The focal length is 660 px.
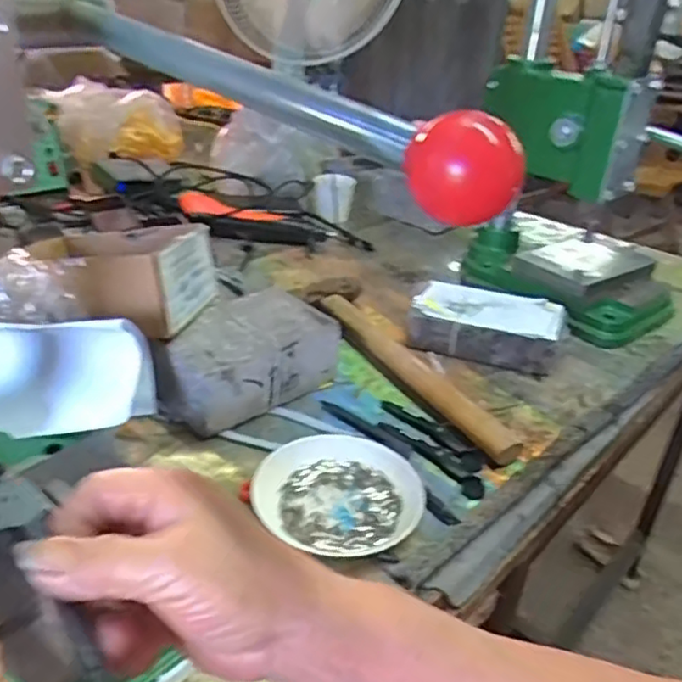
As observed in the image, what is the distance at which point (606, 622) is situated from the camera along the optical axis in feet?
3.271

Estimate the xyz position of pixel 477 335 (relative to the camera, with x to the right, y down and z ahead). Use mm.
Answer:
(135, -5, 648)

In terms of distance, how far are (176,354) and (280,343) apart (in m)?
0.086

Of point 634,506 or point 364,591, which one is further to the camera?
point 634,506

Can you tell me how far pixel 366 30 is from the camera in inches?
59.90

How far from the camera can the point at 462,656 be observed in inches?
10.00

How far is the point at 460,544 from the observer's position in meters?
0.439

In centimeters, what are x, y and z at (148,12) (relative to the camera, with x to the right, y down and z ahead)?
(-44.6, -76.3, 152.9)

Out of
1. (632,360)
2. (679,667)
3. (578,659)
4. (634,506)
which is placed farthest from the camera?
(634,506)

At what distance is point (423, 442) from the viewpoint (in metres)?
0.541

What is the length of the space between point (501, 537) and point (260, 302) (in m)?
0.299

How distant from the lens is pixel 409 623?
0.252 metres

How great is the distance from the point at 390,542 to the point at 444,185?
0.992 feet

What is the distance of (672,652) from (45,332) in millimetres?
1015

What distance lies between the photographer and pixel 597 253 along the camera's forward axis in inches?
30.09

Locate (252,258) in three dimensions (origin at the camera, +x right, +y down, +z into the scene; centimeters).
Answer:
(-11.6, -10.8, 86.0)

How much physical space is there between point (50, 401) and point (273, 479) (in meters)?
0.183

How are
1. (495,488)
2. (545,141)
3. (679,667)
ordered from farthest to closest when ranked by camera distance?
(679,667), (545,141), (495,488)

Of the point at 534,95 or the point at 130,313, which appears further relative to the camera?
the point at 534,95

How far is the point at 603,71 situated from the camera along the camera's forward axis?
647mm

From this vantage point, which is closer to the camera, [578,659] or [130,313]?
[578,659]

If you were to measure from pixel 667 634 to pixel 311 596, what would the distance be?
100.6 centimetres

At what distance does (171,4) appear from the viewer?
1433 millimetres
